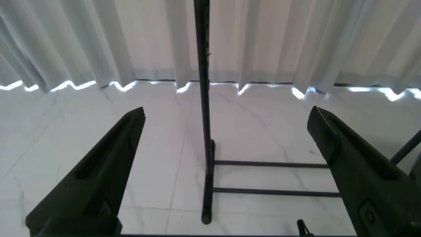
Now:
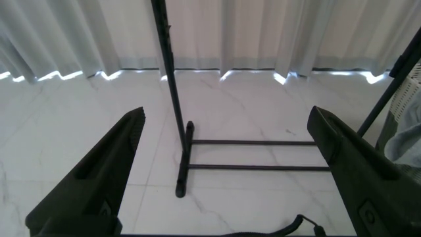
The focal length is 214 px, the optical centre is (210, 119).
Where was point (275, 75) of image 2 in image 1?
[293, 89]
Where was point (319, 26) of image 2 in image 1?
[343, 43]
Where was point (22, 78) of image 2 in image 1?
[36, 87]
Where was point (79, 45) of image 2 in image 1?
[95, 56]
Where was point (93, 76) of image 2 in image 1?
[107, 86]
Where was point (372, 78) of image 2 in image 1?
[393, 96]
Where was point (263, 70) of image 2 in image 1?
[281, 84]
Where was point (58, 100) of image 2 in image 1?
[72, 112]
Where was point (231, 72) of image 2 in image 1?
[248, 85]
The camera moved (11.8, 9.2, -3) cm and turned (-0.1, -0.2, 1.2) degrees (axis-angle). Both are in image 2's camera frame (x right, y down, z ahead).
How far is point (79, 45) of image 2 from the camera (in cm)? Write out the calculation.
Match in image 1: (95, 56)
Lens distortion: small
Corrected for the turn = (95, 56) rotated by (0.1, 0.2, -1.2) degrees = (95, 58)
Shift in x = 95 - 79 = 16 px
Pixels from centre = 95 - 210 = -115 px
Depth = (focal length * move right - pixels from centre * move ahead) / shift = (214 * 11.8 - (-115) * (-3)) / 16 = (2525.2 - 345) / 16 = 2180.2 / 16 = 136.3 cm
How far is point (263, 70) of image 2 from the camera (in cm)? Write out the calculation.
Match in image 1: (281, 84)
Lens distortion: small
Corrected for the turn = (281, 84) rotated by (0.1, 0.2, -1.2) degrees = (281, 82)
Shift in x = 281 - 263 = 18 px
Pixels from centre = 281 - 210 = 71 px
Depth = (focal length * move right - pixels from centre * move ahead) / shift = (214 * 11.8 - 71 * (-3)) / 18 = (2525.2 - (-213)) / 18 = 2738.2 / 18 = 152.1 cm
